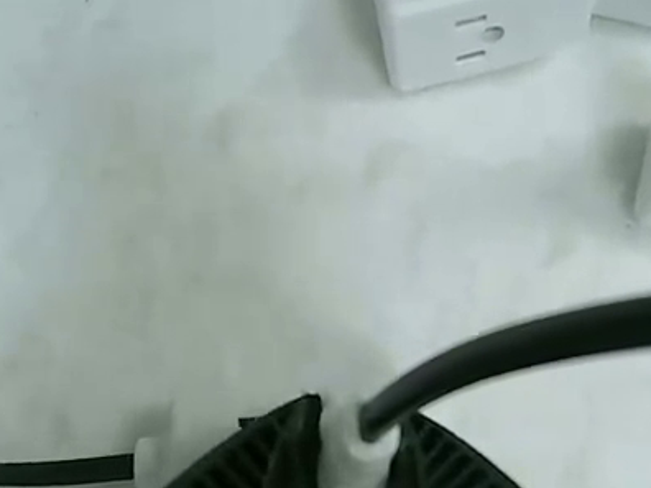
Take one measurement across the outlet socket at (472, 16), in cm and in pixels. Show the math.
Real span ≈ 5.0 cm
Endpoints: (377, 16), (589, 16)
Span in pixels = 589 - 377 = 212 px
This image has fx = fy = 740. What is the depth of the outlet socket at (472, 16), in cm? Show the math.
Depth = focal length * real span / span in pixels = 740 * 5.0 / 212 = 17.5 cm
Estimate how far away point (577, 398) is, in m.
0.168
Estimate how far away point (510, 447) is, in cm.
16.5
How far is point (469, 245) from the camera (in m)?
0.176
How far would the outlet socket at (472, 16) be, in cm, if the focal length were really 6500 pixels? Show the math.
Depth = focal length * real span / span in pixels = 6500 * 5.0 / 212 = 153.3 cm
